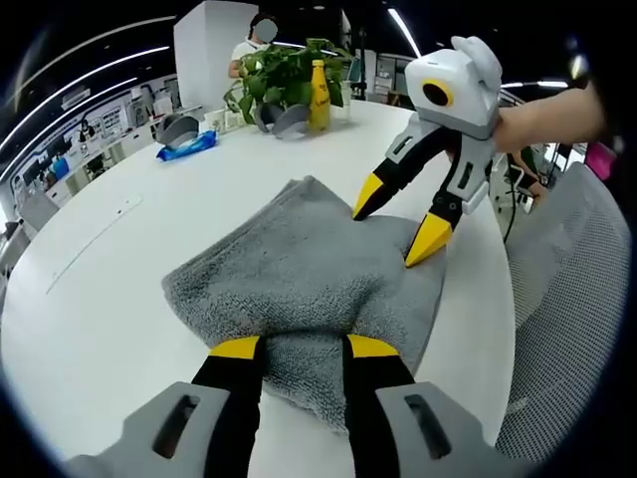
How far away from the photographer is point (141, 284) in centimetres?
16.3

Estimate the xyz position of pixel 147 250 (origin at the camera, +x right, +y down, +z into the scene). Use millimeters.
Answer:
(-197, 10, 199)

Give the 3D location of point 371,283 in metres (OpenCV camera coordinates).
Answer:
(0.042, 0.028, 0.137)

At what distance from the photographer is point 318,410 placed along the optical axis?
8.7 cm

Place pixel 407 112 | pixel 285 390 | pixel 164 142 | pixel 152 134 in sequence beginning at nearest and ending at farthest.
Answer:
1. pixel 285 390
2. pixel 164 142
3. pixel 407 112
4. pixel 152 134

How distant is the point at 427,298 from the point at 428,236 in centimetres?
4.7

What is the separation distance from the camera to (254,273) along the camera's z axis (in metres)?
0.140

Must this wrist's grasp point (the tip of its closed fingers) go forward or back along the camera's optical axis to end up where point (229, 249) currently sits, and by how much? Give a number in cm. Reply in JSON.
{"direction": "forward", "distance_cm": 2.3}

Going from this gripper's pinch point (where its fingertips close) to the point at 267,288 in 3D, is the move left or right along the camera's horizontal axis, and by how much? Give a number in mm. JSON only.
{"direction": "left", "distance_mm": 25}

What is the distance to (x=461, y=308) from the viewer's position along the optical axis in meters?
0.145

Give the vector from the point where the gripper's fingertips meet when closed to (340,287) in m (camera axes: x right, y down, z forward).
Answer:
(0.022, -0.021, 0.009)

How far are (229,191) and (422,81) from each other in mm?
275

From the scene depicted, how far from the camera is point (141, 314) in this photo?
14.0 cm

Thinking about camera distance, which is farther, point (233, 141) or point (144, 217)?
point (233, 141)

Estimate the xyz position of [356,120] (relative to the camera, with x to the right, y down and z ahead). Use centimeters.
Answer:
(16.5, -43.0, 64.9)

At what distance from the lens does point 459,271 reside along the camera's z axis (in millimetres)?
175

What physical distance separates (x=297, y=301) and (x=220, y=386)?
0.072 m

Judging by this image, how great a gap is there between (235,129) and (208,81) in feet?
8.796

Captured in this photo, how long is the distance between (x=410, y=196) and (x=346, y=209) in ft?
0.414

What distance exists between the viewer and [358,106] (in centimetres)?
102.3

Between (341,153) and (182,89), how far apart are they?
148.41 inches

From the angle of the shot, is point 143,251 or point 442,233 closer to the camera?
point 442,233

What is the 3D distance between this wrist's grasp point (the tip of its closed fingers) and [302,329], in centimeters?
0.8

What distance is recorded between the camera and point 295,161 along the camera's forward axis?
35.7cm

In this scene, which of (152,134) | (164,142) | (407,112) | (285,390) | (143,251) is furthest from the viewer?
(152,134)

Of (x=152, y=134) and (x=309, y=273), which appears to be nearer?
(x=309, y=273)

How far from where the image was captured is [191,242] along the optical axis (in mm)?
208
